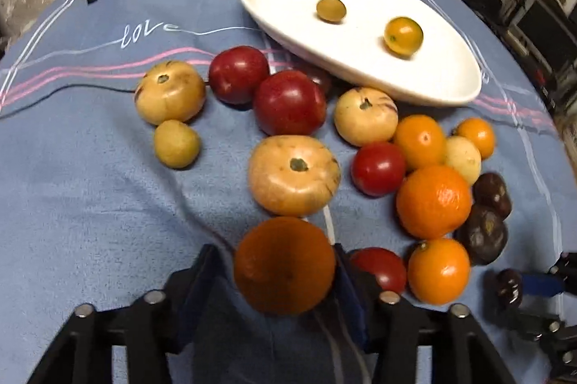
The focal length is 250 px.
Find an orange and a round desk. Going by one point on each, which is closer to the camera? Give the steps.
Orange: pixel (283, 265), depth ≈ 9.1 cm
Round desk: pixel (66, 212), depth ≈ 11.6 cm
Depths: 9.1 < 11.6
Closer: orange
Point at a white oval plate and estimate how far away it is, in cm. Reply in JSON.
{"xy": [361, 60], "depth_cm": 17.9}
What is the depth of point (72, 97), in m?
0.142
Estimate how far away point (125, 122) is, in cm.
13.9
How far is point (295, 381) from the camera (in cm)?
9.2
